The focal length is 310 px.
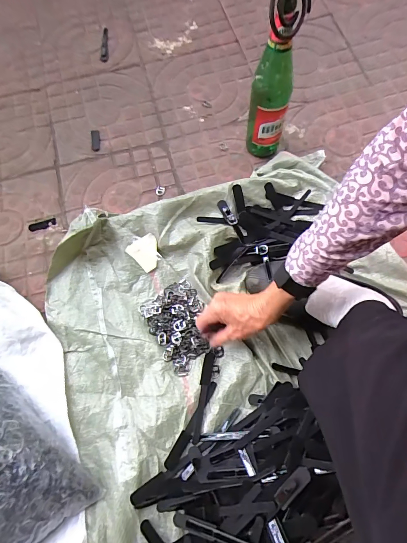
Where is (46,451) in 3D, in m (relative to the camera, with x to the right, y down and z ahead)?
(-0.219, 0.251, 0.437)

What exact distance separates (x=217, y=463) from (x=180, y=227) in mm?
384

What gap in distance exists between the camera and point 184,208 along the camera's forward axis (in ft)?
1.894

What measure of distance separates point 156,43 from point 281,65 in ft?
1.349

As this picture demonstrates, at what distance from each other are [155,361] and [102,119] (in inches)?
21.28

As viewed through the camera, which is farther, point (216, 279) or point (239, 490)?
point (216, 279)

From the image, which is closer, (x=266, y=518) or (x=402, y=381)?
(x=402, y=381)

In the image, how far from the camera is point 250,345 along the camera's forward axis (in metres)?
0.526

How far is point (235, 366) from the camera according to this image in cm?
51.5

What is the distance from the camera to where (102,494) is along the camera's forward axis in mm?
457

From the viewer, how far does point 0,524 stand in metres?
0.384

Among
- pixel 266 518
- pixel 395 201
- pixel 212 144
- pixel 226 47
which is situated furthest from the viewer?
pixel 226 47

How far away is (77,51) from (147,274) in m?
0.604

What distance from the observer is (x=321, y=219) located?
1.190ft

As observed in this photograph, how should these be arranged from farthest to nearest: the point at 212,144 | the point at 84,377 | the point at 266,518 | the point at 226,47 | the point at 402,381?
the point at 226,47 > the point at 212,144 > the point at 84,377 > the point at 266,518 > the point at 402,381

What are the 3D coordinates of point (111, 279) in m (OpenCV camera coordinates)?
(-0.170, 0.015, 0.578)

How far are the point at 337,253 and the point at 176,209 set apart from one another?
0.308 meters

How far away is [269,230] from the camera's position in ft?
1.896

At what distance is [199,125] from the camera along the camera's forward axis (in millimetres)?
695

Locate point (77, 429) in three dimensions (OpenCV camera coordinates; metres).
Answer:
(-0.199, 0.249, 0.495)

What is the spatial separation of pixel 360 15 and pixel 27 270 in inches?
39.03

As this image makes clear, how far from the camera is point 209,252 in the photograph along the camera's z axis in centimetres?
55.4

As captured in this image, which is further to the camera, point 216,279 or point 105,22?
point 105,22
